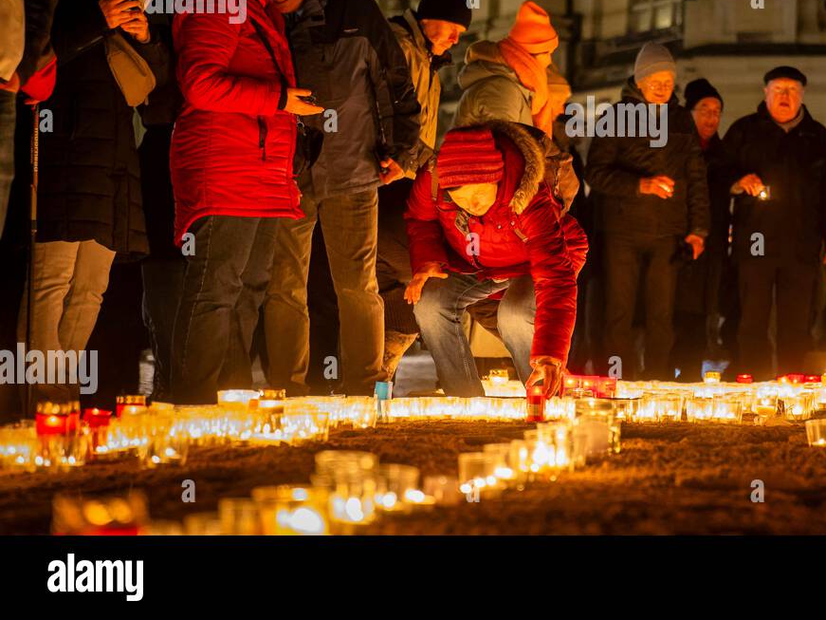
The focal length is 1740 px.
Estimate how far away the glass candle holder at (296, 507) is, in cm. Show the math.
Opposite edges: (256, 510), (328, 510)
Physical span ≈ 17.9 cm
Apparent span = 328 - 256 = 72 px
Depth = focal length × physical span / apparent span = 1740 × 17.9 / 72 = 432.6 cm
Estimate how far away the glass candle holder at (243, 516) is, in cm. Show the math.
Opposite edges: (218, 516), (260, 516)
Physical span ≈ 10.3 cm
Apparent span = 260 - 218 = 42 px
Depth = focal length × physical span / apparent span = 1740 × 10.3 / 42 = 426.7 cm
